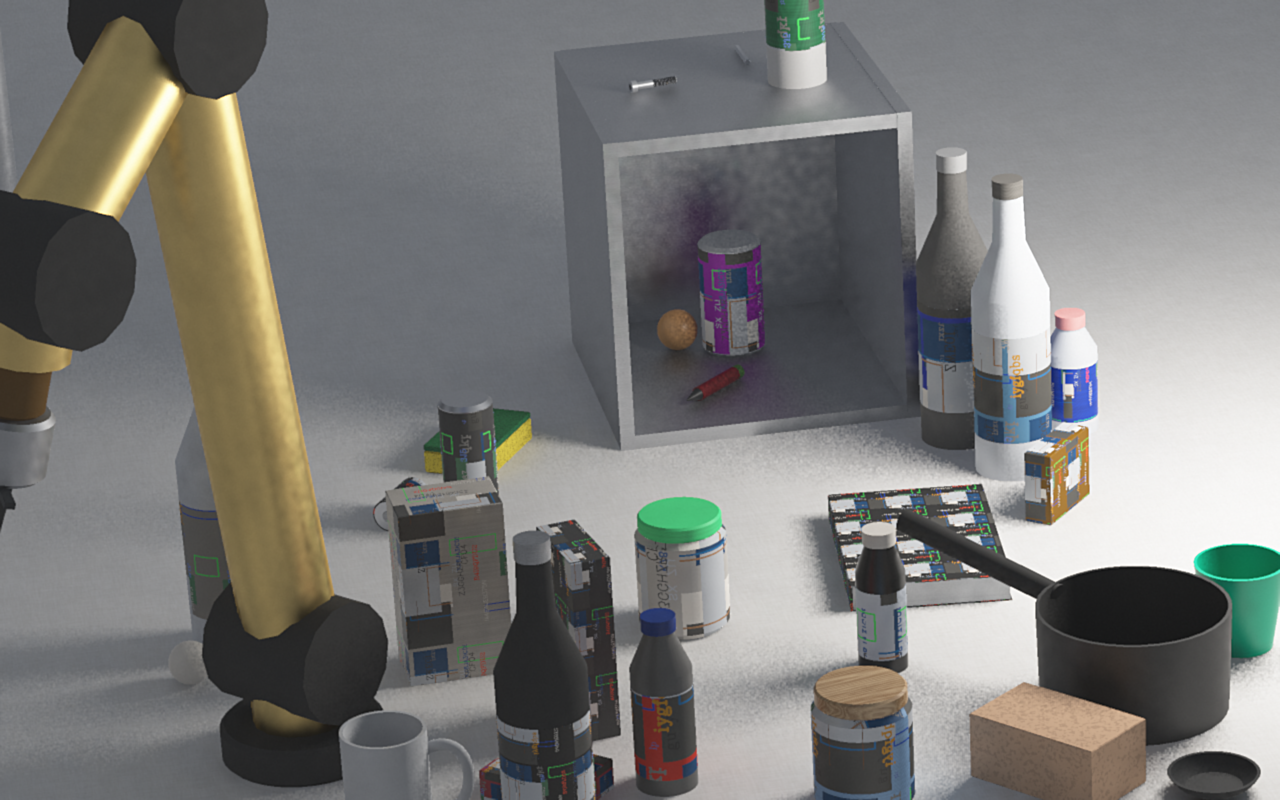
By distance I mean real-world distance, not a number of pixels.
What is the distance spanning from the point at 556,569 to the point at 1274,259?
1.338 meters

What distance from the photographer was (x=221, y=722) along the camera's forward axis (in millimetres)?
3861

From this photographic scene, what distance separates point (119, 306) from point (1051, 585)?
92.0 cm

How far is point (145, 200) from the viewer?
528.3 cm

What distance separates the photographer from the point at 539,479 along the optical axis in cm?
441.7

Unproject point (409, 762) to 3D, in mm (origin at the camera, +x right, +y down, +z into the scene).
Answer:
(-190, 298, 3647)

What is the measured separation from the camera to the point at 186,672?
3.992m

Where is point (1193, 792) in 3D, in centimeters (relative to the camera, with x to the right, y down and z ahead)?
(45.9, 32.6, 367.9)

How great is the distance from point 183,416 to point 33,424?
1.182 meters

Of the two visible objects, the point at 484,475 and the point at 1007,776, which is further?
the point at 484,475

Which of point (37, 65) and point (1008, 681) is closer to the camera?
point (1008, 681)

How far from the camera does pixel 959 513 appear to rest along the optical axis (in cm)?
421.6

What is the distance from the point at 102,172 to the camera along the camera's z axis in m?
3.437

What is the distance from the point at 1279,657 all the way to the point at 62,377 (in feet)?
4.786

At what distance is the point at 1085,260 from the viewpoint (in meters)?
4.917

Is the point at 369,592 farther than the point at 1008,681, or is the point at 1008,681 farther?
the point at 369,592

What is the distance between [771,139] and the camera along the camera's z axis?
438.2 cm
